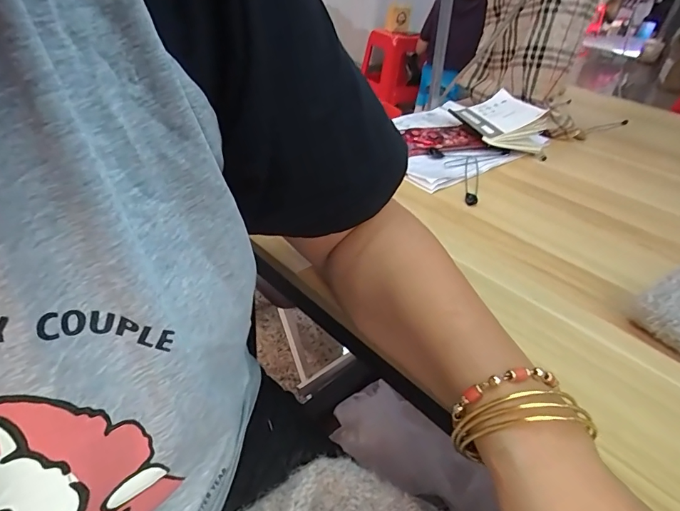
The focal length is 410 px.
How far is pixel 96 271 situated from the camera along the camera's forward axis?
0.150 metres

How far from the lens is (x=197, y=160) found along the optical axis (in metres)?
0.173

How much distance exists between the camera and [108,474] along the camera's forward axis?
0.175 m

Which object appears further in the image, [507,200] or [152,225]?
[507,200]

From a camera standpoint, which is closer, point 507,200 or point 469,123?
point 507,200

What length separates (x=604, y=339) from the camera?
1.087ft

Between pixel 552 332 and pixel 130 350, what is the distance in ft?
1.018

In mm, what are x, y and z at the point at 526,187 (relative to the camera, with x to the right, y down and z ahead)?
(245, -90, 545)

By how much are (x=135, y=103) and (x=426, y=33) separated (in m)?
2.368

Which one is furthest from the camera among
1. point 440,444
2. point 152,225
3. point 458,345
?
point 440,444

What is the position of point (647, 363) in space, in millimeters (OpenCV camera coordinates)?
(235, 82, 316)

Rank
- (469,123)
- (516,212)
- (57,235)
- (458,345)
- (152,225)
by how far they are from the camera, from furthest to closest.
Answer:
(469,123)
(516,212)
(458,345)
(152,225)
(57,235)

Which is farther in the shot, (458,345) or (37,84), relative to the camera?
(458,345)

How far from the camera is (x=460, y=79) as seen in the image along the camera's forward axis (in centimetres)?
76.3

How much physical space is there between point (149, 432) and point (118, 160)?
117 mm

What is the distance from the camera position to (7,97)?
0.408 feet

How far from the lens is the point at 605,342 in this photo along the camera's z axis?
1.077ft

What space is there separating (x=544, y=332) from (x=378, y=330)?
154 mm

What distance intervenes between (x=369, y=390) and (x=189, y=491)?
0.789 meters

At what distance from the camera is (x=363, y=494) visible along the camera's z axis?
0.277 metres

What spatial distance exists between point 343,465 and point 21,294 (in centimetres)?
22.8

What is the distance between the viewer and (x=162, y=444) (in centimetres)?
18.9

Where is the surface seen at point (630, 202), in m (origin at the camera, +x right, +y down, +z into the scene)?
(0.369, -0.068, 0.527)
